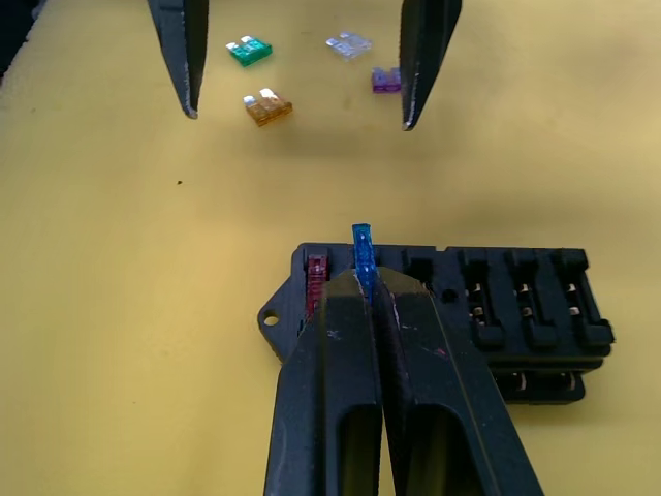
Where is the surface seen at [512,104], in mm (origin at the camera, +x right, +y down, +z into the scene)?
(92, -70, 205)

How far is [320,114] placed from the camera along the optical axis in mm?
192

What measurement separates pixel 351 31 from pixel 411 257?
0.155 m

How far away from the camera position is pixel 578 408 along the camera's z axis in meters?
0.135

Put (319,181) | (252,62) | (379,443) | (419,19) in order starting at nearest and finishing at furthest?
(379,443) < (419,19) < (319,181) < (252,62)

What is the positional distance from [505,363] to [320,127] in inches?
4.96

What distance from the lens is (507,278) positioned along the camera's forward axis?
0.424 ft

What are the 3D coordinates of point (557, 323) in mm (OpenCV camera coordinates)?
(67, 24, 120)

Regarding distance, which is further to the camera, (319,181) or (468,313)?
(319,181)

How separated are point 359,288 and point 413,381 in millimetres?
26

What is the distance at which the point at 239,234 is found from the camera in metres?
0.156

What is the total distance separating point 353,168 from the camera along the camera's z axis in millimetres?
177

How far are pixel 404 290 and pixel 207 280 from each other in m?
0.089

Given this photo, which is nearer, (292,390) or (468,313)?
(292,390)

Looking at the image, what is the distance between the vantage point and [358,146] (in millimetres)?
184

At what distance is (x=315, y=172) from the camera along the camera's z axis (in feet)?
0.573

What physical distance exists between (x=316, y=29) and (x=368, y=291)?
0.613ft

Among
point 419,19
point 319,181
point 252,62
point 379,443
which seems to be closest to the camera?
point 379,443

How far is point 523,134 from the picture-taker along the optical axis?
195mm

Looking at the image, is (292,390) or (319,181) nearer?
(292,390)

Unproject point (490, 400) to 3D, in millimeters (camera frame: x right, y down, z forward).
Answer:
(24, 24, 60)

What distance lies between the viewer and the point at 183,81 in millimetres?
123

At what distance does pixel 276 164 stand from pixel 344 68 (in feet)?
0.237
